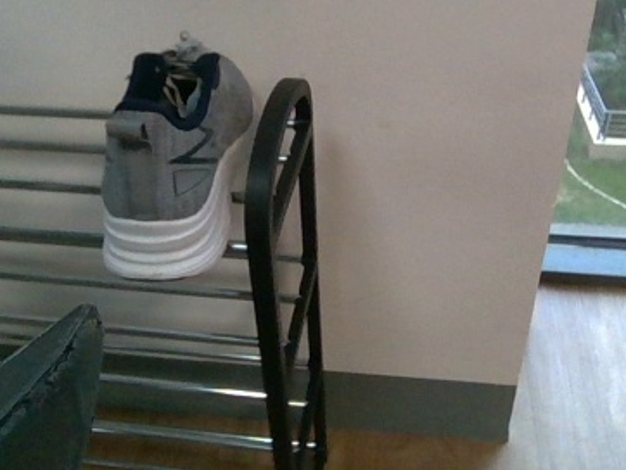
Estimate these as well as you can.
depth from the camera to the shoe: 46.9 cm.
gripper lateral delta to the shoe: 11.5 cm to the left.
